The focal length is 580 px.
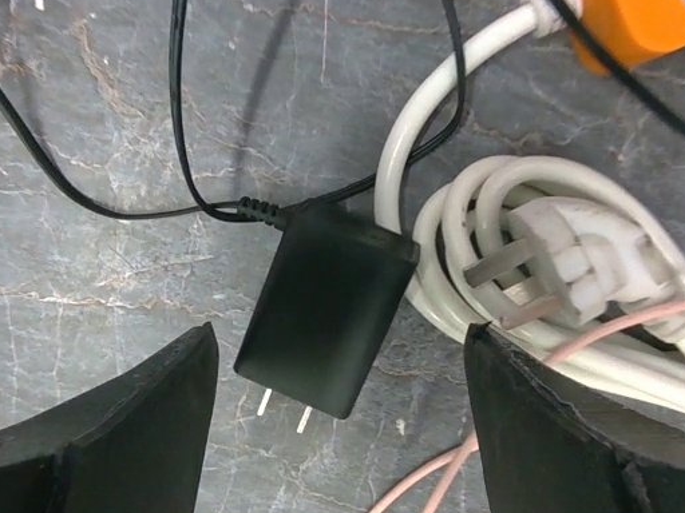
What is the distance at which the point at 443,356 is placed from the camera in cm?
18.2

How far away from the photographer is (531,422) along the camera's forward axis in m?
0.094

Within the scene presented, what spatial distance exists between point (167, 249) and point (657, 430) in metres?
0.138

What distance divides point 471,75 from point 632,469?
0.429ft

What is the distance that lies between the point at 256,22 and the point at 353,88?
0.033 m

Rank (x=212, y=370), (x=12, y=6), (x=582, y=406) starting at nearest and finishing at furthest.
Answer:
(x=582, y=406) < (x=212, y=370) < (x=12, y=6)

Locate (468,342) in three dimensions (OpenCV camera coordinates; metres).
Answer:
(0.031, 0.022, 0.143)

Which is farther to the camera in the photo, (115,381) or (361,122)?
(361,122)

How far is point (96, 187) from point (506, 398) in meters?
0.130

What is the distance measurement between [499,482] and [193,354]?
68mm

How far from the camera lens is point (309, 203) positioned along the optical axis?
153 millimetres

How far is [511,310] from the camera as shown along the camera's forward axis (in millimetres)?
153

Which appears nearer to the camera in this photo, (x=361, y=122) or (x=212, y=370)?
(x=212, y=370)

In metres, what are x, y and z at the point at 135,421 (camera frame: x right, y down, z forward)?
(-0.032, 0.026, 0.090)

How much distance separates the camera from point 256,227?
174mm

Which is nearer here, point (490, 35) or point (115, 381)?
point (115, 381)

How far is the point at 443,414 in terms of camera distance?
0.606 ft

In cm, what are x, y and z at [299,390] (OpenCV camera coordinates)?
(-1.2, 3.6, 15.3)

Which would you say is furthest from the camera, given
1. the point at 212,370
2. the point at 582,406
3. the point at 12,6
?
the point at 12,6

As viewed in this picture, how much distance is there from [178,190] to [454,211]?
8.1 centimetres

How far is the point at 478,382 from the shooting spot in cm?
13.3

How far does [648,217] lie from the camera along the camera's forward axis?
0.506 feet

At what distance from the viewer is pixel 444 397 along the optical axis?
0.184 meters
